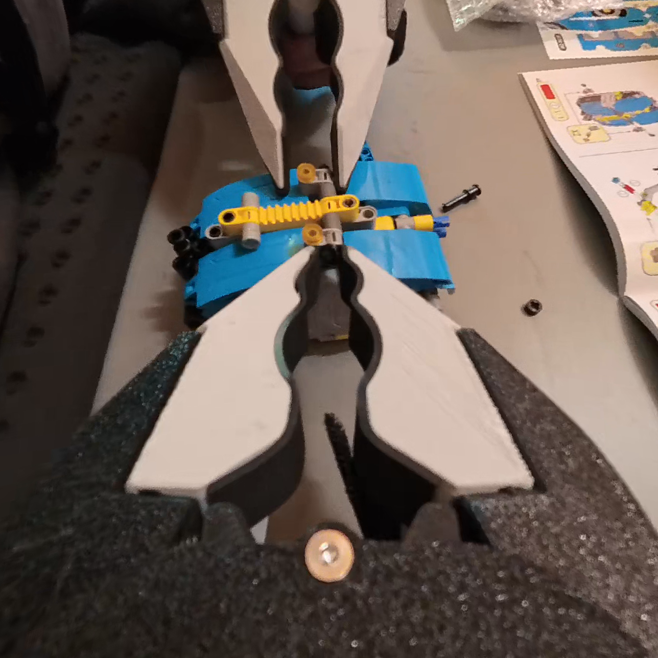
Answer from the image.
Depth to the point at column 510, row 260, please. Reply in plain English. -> The point at column 510, row 260 appears at a camera distance of 0.219 m.
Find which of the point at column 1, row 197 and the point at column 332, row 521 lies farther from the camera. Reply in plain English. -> Of the point at column 1, row 197 and the point at column 332, row 521, the one farther from the camera is the point at column 1, row 197.
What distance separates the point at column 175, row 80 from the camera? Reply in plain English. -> Seen from the camera, the point at column 175, row 80 lies at a depth of 0.290 m.
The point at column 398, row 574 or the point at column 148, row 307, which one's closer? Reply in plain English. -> Comparing the point at column 148, row 307 and the point at column 398, row 574, the smaller distance from the camera belongs to the point at column 398, row 574.
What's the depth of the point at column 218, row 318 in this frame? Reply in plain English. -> Looking through the camera, the point at column 218, row 318 is about 0.100 m away.
